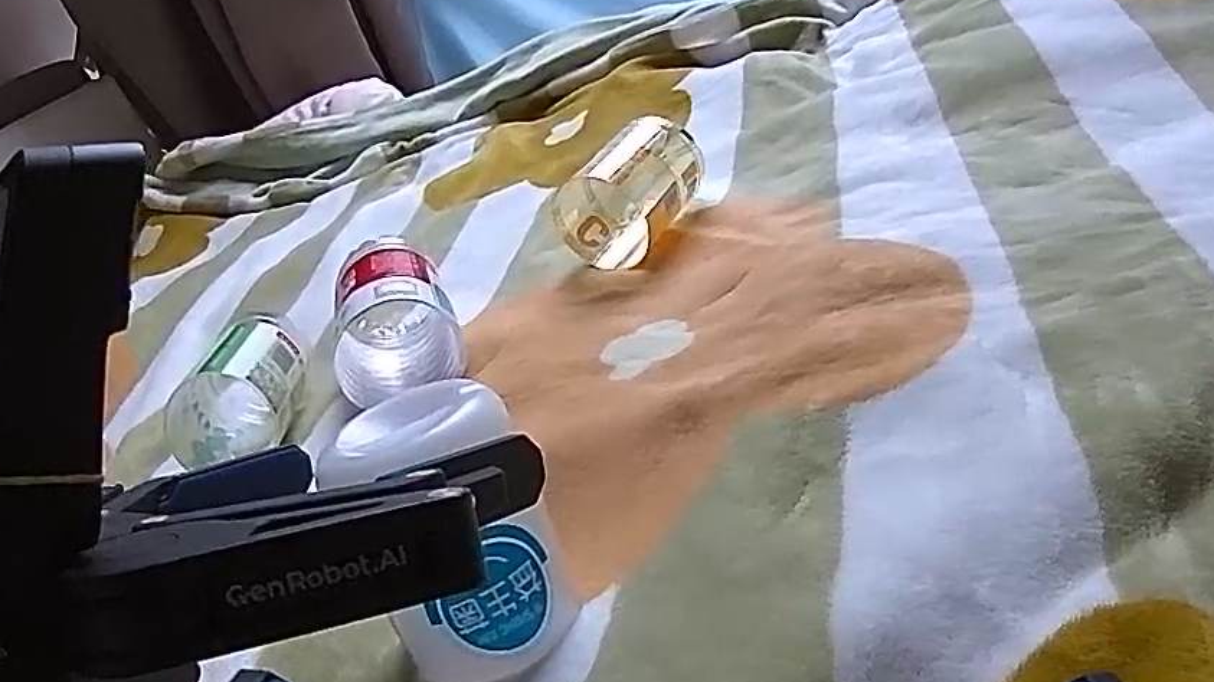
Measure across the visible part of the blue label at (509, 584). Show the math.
True size ≈ 3.5 cm
Edge pixels: (463, 642), (540, 547)
Apparent size = √((540 − 463)² + (642 − 547)²) = 122 px
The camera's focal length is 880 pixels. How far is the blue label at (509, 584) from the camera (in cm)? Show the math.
Distance from the camera = focal length × true size / apparent size = 880 × 3.5 / 122 = 25.2 cm
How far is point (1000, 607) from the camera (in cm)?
19.3
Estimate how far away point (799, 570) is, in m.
0.228
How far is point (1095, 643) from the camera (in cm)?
17.4
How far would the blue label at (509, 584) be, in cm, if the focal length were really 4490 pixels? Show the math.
Distance from the camera = focal length × true size / apparent size = 4490 × 3.5 / 122 = 128.8 cm
